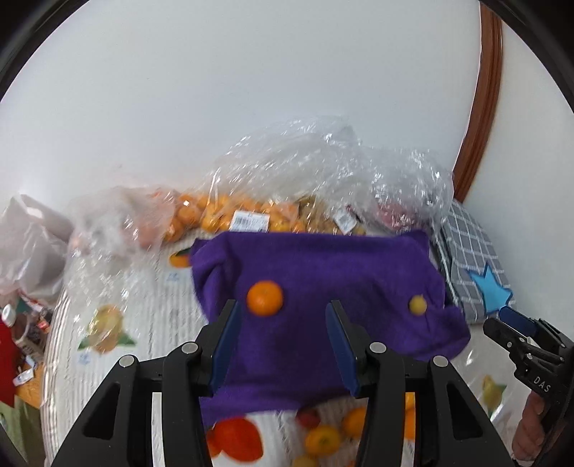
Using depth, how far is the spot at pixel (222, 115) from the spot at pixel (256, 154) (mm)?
96
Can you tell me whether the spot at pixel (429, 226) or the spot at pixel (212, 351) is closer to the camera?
spot at pixel (212, 351)
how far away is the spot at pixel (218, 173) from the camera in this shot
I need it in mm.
332
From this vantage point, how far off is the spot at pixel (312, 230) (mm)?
350
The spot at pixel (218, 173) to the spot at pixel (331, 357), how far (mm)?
310
